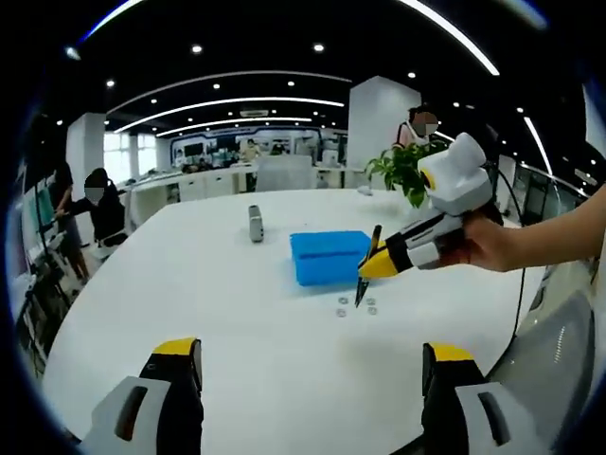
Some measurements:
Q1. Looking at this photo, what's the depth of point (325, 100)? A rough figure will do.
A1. Around 388 cm

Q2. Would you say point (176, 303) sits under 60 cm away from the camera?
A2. Yes

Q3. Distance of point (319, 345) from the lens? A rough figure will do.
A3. Around 24 cm

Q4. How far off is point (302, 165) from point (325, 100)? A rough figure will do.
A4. Around 355 cm

